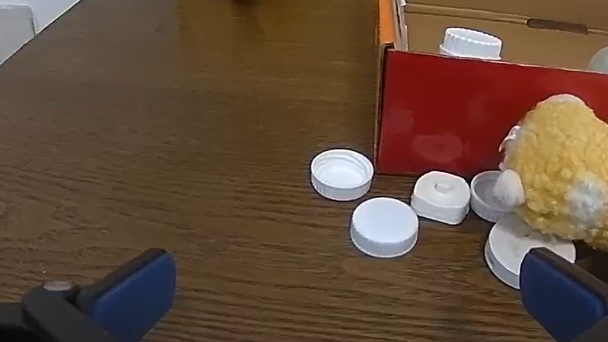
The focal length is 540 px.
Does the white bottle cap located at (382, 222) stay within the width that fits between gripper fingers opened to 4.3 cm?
yes
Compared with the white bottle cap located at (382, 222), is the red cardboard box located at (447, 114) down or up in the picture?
up
